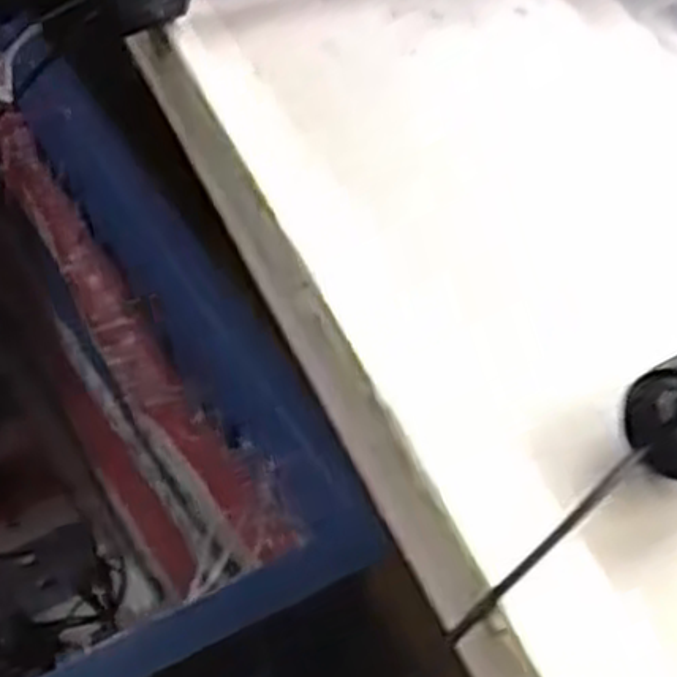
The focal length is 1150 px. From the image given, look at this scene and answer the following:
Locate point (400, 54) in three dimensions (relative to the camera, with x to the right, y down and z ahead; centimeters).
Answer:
(2.0, -9.6, 39.9)

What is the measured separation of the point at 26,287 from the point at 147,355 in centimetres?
40.8

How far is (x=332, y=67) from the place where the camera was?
15.38 inches

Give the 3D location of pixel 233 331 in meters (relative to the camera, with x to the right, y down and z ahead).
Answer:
(-0.060, -0.004, 0.646)

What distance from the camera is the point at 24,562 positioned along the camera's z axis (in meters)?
1.045

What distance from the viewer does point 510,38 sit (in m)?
0.410

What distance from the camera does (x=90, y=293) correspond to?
74.0 cm

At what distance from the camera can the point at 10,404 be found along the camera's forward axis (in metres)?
1.127

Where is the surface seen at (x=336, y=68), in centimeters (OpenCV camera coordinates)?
(-0.2, -9.0, 39.0)

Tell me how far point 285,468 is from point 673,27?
0.945ft

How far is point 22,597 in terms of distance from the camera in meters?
1.026

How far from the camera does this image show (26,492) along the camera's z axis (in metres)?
1.076

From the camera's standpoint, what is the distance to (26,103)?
737 millimetres

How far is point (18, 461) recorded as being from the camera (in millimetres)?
1090
